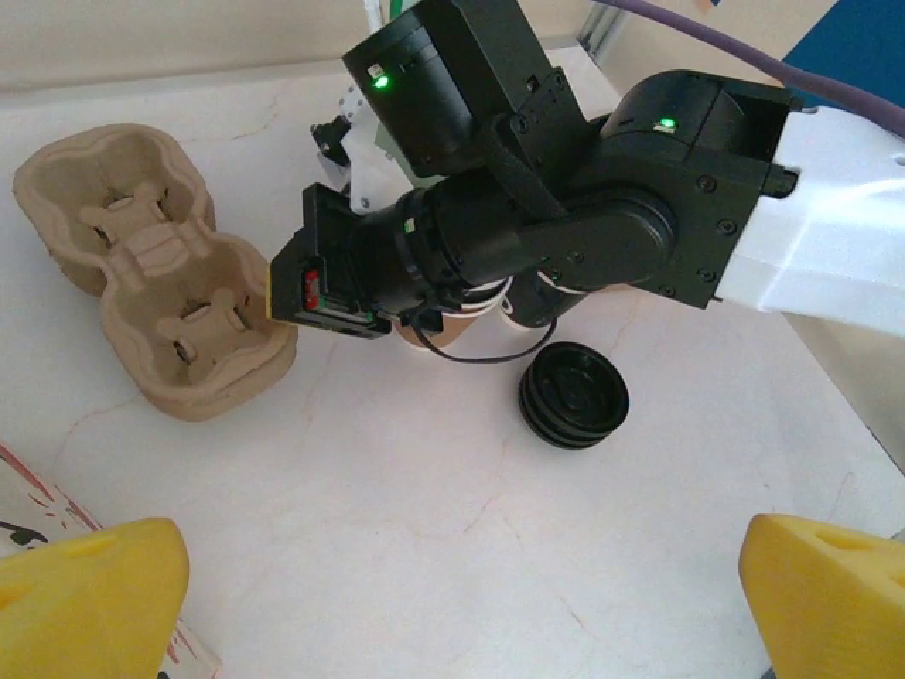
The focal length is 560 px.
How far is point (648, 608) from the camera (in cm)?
44.5
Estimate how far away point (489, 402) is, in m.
0.485
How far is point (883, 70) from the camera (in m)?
0.561
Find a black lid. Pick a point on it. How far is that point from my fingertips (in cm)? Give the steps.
Where the fingertips would meet: at (462, 545), depth ≈ 9.4 cm
Black lid: at (573, 395), depth ≈ 47.6 cm
Ahead = object depth - fingertip depth = 47.6 - 9.4 = 38.2 cm
Right of the fingertips ≈ 10.1 cm
Down from the fingertips ≈ 1.4 cm
Distance = √(ahead² + right² + down²) = √(38.2² + 10.1² + 1.4²) = 39.5 cm
